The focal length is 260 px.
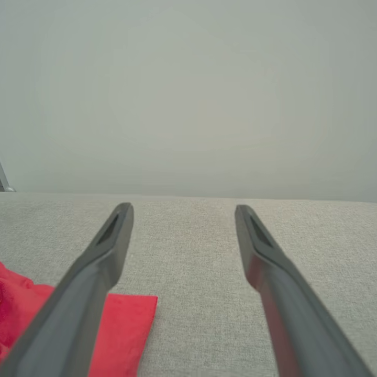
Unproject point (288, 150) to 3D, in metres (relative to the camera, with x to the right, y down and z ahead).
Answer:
(0.236, -0.090, 0.625)

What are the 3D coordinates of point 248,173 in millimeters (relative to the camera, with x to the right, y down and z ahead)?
(151, -37, 666)

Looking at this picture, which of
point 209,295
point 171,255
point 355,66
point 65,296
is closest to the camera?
point 65,296

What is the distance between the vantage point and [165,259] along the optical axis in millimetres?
320

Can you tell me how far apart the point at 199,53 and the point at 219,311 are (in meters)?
0.513

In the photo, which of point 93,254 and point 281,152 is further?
point 281,152

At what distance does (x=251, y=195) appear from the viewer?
693 millimetres

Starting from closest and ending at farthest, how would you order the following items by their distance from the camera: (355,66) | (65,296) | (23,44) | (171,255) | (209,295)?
(65,296) < (209,295) < (171,255) < (355,66) < (23,44)

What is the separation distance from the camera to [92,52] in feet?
1.942

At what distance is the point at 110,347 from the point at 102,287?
0.546 feet

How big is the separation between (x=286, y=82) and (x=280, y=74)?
0.019m

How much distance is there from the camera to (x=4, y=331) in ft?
0.650

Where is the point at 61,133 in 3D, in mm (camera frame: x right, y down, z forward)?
(-361, -156, 705)

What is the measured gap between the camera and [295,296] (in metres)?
0.067

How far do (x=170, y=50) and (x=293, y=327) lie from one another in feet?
2.002

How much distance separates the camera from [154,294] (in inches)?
10.72

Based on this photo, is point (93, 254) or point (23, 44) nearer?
point (93, 254)

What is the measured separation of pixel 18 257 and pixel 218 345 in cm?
27.4

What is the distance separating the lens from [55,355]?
54 millimetres

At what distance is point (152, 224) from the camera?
0.391 meters

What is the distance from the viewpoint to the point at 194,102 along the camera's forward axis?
60.7cm

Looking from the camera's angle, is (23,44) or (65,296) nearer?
(65,296)

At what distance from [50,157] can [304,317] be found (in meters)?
0.830
